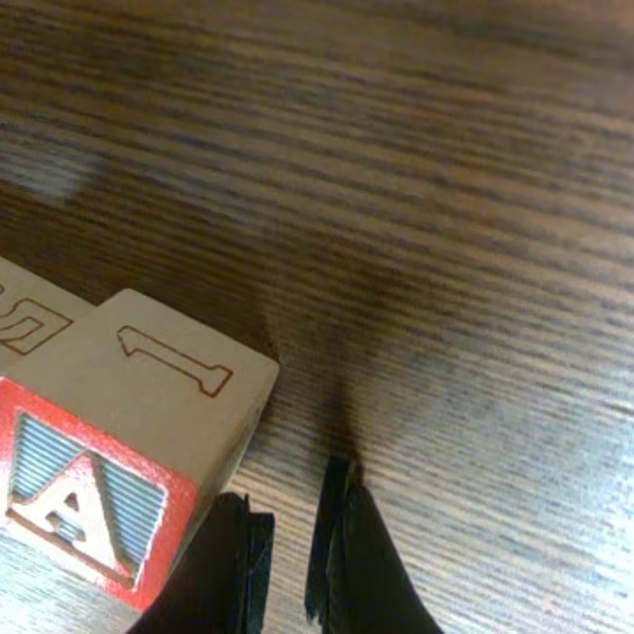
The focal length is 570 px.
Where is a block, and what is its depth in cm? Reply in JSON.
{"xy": [129, 405], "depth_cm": 7.7}
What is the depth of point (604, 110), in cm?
6.4
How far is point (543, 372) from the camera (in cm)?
7.8
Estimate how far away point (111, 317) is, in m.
0.090
